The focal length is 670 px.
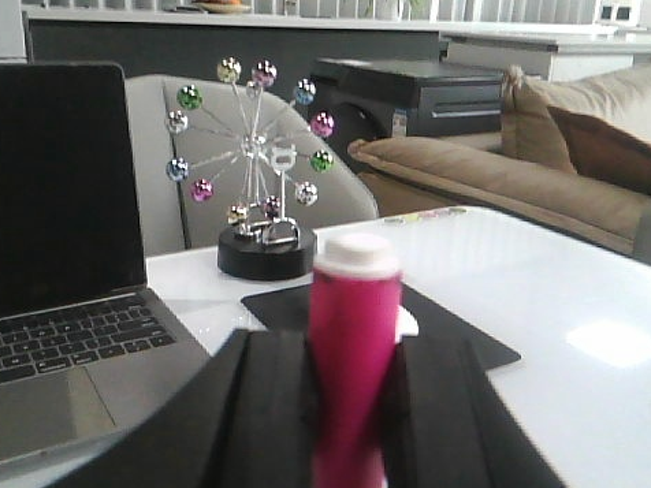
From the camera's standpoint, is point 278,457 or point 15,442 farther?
point 15,442

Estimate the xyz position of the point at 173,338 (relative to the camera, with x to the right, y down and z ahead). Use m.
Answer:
(-0.121, 0.075, 0.541)

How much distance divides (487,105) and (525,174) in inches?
26.49

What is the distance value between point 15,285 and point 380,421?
21.33 inches

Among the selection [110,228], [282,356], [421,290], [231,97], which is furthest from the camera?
[231,97]

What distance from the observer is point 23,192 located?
1.873ft

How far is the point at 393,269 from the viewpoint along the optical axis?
10.5cm

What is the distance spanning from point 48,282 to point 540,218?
1008 millimetres

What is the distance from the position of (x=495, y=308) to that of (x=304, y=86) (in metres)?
0.275

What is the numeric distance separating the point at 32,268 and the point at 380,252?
1.789ft

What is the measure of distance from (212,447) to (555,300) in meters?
0.622

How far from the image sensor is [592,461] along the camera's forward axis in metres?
0.423

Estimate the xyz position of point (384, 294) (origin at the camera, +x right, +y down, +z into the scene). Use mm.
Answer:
(9, 8, 104)

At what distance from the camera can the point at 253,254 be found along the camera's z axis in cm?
68.1

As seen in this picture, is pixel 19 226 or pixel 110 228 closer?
pixel 19 226

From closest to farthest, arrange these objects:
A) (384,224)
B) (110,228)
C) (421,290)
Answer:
(110,228) < (421,290) < (384,224)

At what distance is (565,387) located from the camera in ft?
1.655

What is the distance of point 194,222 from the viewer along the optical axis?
91.2 centimetres

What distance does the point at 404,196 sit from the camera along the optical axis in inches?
65.29

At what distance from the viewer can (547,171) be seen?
1.417 meters

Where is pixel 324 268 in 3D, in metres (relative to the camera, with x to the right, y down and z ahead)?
(0.000, 0.004, 0.105)

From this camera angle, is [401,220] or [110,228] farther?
[401,220]

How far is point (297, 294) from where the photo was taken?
643 mm
